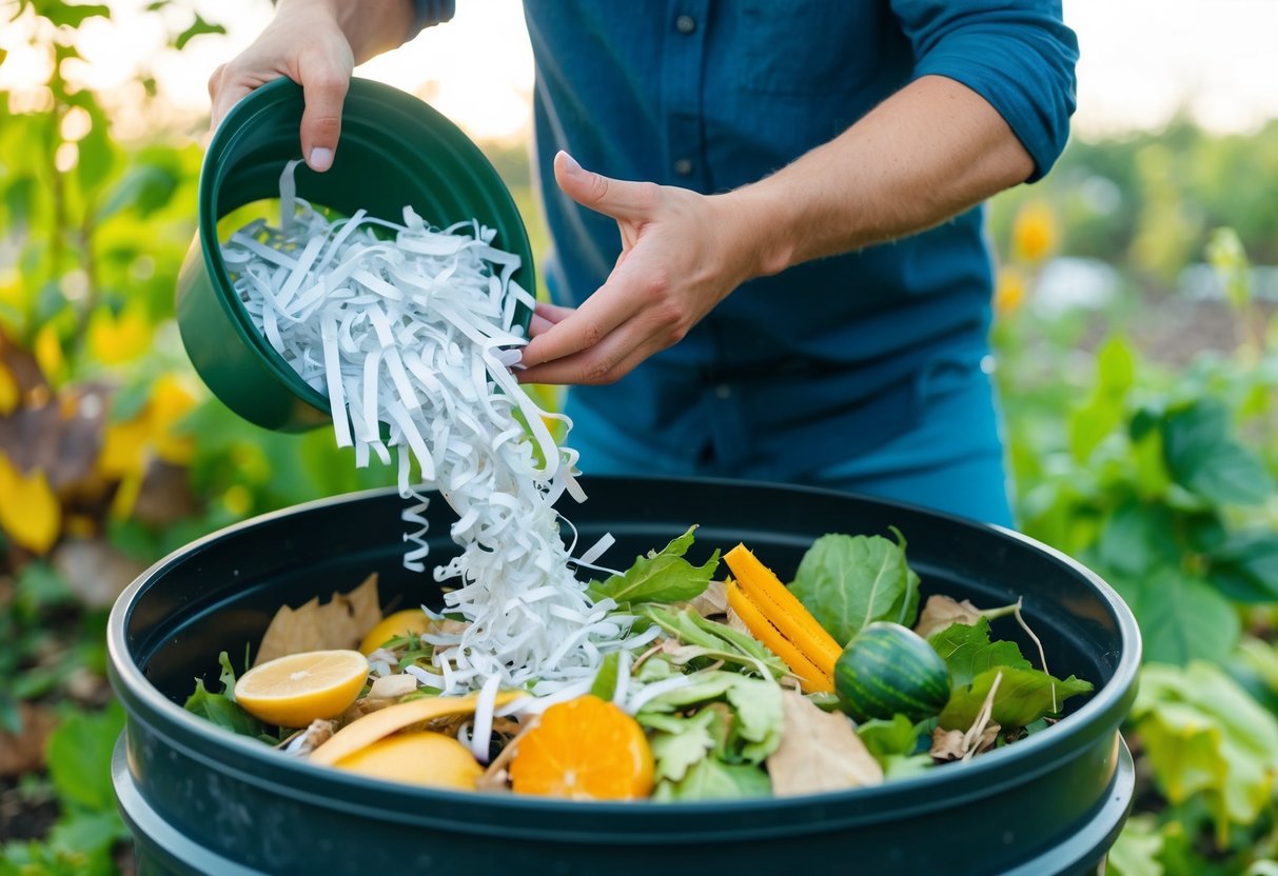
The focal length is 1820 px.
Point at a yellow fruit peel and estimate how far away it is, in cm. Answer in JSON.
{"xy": [396, 721], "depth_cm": 97.8}
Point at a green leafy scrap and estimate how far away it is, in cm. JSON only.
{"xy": [1011, 697], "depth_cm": 103.8}
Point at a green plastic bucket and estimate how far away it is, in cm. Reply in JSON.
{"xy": [355, 180], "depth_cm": 125.2}
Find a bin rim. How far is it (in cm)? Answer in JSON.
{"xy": [413, 797], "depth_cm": 82.6}
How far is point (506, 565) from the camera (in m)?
1.122
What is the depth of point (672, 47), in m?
1.297
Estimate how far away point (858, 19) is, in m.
1.278
